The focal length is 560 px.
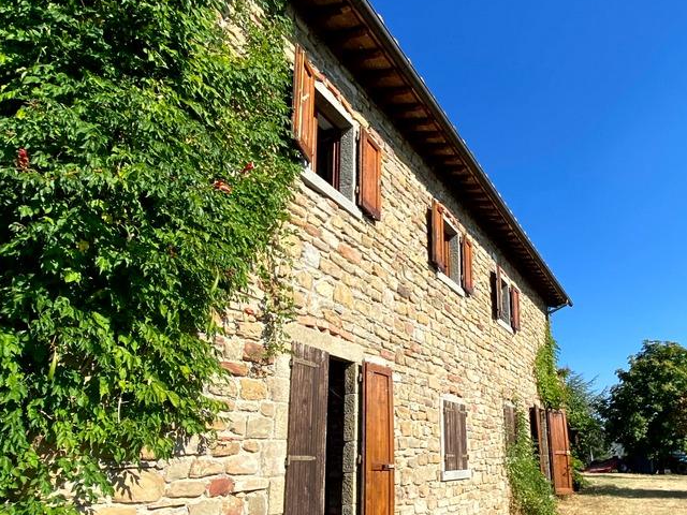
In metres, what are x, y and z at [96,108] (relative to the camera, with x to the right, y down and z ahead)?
(-1.33, -0.79, 3.58)

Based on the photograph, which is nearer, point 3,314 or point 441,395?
point 3,314

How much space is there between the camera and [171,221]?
11.8 feet

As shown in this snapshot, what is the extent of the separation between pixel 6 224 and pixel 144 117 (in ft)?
3.04

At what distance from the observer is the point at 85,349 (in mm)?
3069

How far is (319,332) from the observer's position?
204 inches

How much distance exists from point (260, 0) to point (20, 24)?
6.76ft

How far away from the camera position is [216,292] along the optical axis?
3.89 m

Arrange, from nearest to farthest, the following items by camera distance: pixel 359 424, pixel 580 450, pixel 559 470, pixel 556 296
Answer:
pixel 359 424
pixel 559 470
pixel 556 296
pixel 580 450

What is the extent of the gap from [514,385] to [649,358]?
2162cm

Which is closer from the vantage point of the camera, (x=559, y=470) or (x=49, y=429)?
(x=49, y=429)

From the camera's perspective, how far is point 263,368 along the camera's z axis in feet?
14.7

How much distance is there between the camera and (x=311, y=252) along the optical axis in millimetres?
5284

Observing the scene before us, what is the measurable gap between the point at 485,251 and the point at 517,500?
15.7ft

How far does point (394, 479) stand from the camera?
5665 millimetres

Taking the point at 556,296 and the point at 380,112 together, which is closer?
the point at 380,112

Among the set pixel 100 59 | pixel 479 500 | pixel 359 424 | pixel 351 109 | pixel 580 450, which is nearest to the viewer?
pixel 100 59

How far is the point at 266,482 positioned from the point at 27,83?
2945 mm

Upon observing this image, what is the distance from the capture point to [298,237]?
5154 mm

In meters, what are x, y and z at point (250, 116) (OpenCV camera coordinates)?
(-0.67, -1.06, 4.79)

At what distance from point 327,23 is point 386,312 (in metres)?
3.03

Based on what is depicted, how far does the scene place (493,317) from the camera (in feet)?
33.6

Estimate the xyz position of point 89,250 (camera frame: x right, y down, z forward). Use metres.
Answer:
(-1.32, 0.00, 3.31)
